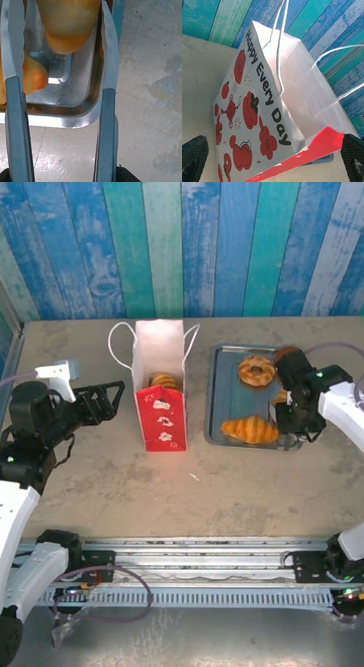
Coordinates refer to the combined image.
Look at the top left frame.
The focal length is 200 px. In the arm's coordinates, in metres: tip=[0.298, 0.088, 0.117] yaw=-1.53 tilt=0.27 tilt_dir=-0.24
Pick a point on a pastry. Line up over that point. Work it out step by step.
Pastry: at (67, 17)
Spot straight below the gripper: (57, 119)
Offset right in the picture ≈ 0.009 m
Offset up in the picture ≈ 0.087 m
Picture right, in the arm's axes = (cos(yaw), sin(yaw)) = (cos(-1.53), sin(-1.53)) = (0.041, -0.999)
Picture up, in the arm's axes = (-sin(yaw), cos(yaw)) = (0.999, 0.041)
Move = offset right · picture right + offset up · picture up = 0.009 · (0.041, -0.999) + 0.087 · (0.999, 0.041) = (0.087, -0.005) m
Target = tip + move = (0.298, 0.088) + (0.087, -0.005) = (0.385, 0.083) m
Length of the move = √(0.087² + (-0.005)²) = 0.087 m
Lined up before the move (within 0.02 m)? 0.087 ≥ 0.02, so no
